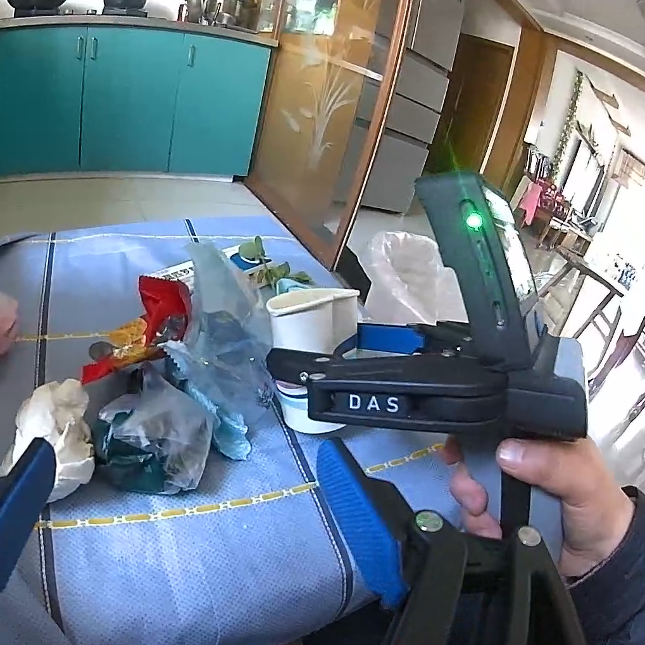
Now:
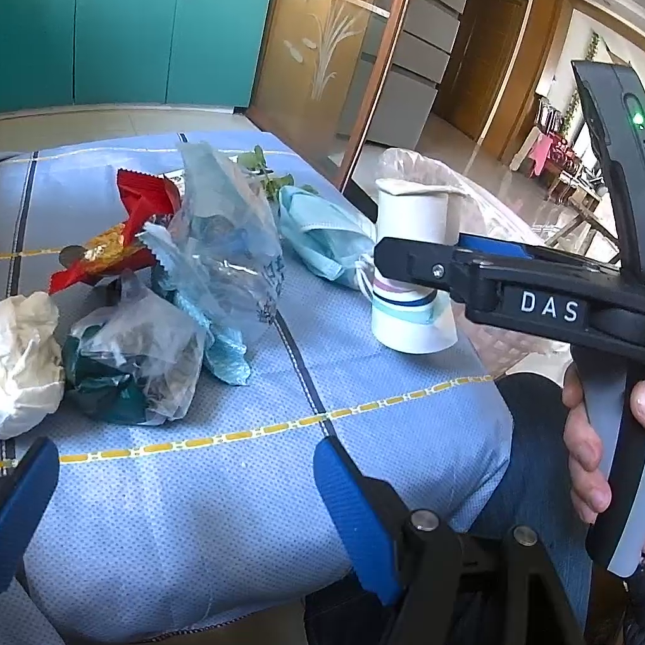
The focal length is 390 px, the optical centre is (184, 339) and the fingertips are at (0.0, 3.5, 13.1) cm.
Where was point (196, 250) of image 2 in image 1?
[206, 344]
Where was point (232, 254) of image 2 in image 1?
[236, 346]
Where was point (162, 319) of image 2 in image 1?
[178, 407]
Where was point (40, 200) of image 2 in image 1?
[60, 285]
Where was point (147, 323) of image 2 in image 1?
[166, 411]
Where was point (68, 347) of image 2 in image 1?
[99, 429]
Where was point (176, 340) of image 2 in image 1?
[190, 425]
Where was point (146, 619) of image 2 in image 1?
out of view
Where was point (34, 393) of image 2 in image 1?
[73, 467]
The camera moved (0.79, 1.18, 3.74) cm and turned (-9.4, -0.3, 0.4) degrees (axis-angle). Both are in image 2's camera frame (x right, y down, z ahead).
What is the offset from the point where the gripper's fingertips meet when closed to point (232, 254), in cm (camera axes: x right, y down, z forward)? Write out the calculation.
In image 1: (236, 346)
Lens distortion: too large to triangulate
Depth by eye ≈ 17.6 cm
Right of the camera ≈ 2.2 cm
Down from the camera ≈ -4.0 cm
Offset = (right, down, depth) - fingertips = (2.2, -4.0, 17.6) - (0.0, 3.5, 13.1) = (2.2, -7.5, 4.5) cm
Would closing now pinch that exact spot? no
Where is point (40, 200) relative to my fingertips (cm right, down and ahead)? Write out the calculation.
In image 1: (60, 285)
Lens distortion: too large to triangulate
Depth by eye ≈ 30.2 cm
Right of the camera ≈ -12.4 cm
Down from the camera ≈ -11.9 cm
Offset = (right, down, depth) - fingertips = (-12.4, -11.9, 30.2) - (0.0, 3.5, 13.1) = (-12.4, -15.4, 17.1) cm
Would closing now pinch that exact spot? no
